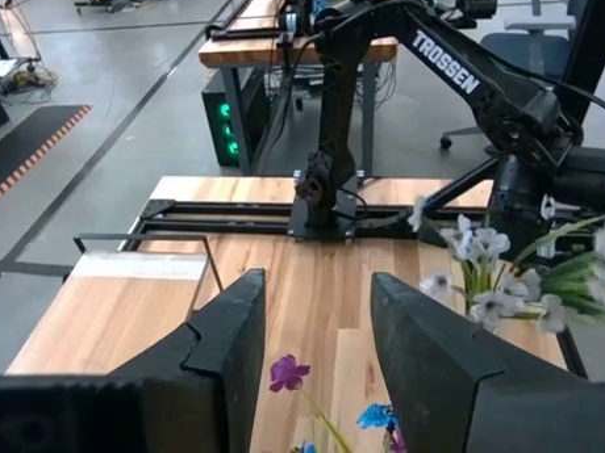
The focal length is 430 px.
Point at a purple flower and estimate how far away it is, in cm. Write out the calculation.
Position in the image: (290, 372)
Endpoints: (276, 392), (295, 360)
Size in pixels = √((295 − 276)² + (392 − 360)²) = 37 px
Real size ≈ 3.3 cm
Distance = focal length × real size / size in pixels = 430 × 3.3 / 37 = 38.4 cm
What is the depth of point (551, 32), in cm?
198.9
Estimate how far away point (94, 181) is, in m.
2.57
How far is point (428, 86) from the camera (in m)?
3.03
